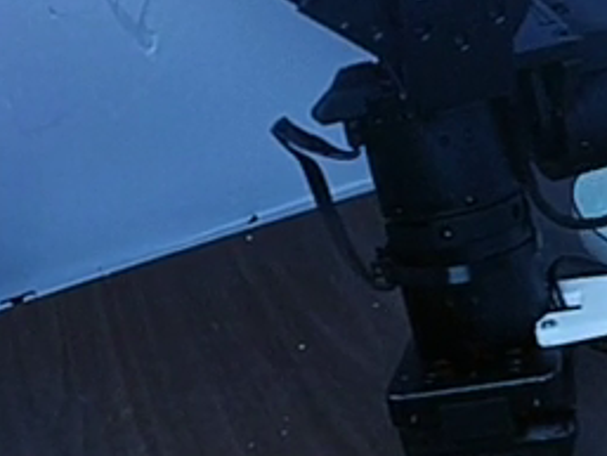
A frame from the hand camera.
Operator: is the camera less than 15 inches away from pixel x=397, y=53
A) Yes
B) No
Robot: A
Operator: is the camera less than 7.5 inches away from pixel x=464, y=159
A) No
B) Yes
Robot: A
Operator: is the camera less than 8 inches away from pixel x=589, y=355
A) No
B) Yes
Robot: A
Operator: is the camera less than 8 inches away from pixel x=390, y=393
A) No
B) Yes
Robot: A
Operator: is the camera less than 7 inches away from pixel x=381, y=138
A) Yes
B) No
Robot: B
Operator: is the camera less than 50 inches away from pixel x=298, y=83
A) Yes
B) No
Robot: A
